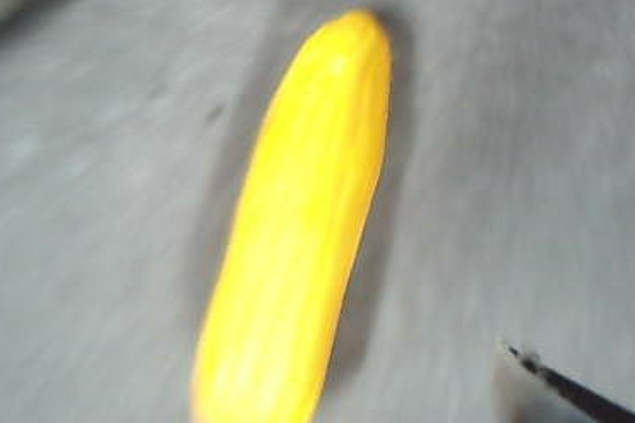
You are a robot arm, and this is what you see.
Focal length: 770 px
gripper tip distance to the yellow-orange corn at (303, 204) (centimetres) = 11.4
